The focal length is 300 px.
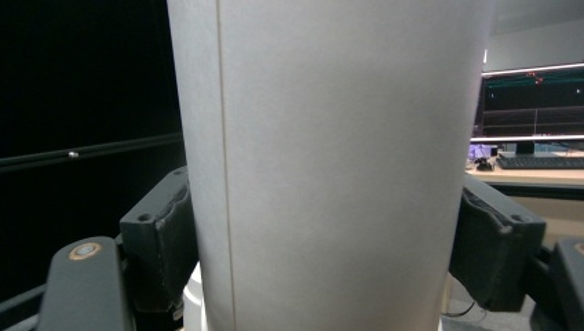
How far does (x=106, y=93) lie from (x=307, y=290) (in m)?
1.262

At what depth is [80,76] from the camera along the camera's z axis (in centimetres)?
101.7

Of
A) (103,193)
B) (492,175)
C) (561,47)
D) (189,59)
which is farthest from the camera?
(561,47)

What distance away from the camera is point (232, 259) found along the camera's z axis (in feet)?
0.216

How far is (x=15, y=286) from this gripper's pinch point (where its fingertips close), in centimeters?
117.4

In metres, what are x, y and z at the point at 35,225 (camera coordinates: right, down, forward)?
(-0.781, 0.184, 0.906)

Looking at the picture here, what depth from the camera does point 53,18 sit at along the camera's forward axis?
957mm

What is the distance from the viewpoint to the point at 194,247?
0.082 metres

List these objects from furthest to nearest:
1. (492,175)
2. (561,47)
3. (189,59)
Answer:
(561,47)
(492,175)
(189,59)

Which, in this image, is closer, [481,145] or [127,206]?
[127,206]

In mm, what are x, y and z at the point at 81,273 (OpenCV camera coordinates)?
(-40, 21, 57)

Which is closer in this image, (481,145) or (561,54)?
(481,145)

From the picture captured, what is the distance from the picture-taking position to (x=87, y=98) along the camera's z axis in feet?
3.394

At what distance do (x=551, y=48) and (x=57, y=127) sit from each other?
3.799m

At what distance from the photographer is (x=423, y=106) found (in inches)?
2.11

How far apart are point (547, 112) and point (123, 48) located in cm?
189.4

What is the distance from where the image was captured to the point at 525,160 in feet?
4.553

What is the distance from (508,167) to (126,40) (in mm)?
1687

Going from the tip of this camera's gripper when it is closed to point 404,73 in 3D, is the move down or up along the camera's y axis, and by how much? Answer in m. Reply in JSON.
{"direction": "up", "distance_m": 0.022}

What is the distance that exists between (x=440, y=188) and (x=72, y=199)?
1.204 m

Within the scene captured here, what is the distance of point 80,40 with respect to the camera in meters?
1.021

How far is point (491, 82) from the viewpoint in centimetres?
145.8

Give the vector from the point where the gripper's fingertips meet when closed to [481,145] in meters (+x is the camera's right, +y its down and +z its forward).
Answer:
(0.984, -0.110, 1.439)

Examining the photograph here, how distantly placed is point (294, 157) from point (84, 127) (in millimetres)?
1210

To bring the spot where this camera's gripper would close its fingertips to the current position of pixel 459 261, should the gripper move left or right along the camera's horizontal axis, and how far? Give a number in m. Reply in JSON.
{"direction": "right", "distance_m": 0.037}

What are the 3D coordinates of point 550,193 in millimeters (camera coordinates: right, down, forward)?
(781, 86, 894)

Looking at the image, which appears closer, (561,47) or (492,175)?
(492,175)
